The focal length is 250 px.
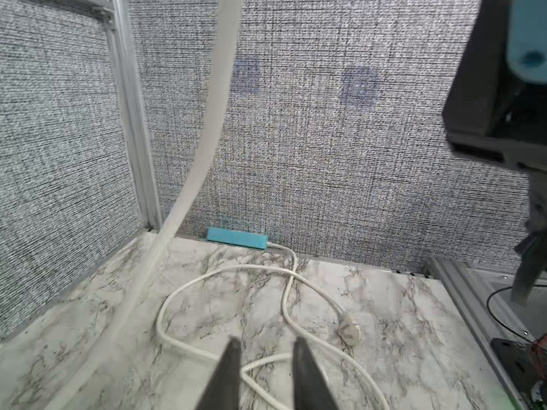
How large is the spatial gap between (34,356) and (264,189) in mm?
475

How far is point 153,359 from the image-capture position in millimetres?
335

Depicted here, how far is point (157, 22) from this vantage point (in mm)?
501

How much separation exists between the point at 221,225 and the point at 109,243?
0.26 m

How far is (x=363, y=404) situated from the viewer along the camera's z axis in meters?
0.31

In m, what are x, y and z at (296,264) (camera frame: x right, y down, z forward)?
(0.049, 0.121, 0.544)

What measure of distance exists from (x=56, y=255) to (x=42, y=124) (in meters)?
0.22

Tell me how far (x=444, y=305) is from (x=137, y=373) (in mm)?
521

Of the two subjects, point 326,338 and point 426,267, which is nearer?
point 326,338

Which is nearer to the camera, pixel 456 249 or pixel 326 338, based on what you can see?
pixel 326 338

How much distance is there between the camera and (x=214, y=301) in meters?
0.43

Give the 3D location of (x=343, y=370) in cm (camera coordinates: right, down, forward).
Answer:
(9.6, 21.7, 34.9)

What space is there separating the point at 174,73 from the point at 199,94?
68 mm

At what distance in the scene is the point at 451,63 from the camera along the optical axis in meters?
0.46

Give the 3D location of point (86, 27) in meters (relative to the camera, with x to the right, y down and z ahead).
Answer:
(-0.353, -0.313, 0.455)

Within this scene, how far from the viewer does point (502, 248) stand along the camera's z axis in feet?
1.86

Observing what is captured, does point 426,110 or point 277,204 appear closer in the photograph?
point 426,110

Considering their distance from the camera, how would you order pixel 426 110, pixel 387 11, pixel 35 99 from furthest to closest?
1. pixel 426 110
2. pixel 387 11
3. pixel 35 99

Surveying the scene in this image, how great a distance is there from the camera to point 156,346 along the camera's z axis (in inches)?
13.83

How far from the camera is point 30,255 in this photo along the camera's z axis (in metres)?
0.40

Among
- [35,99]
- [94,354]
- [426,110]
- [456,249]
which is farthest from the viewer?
[456,249]

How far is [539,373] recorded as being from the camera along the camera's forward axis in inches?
13.74

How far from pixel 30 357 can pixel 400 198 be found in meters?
0.69
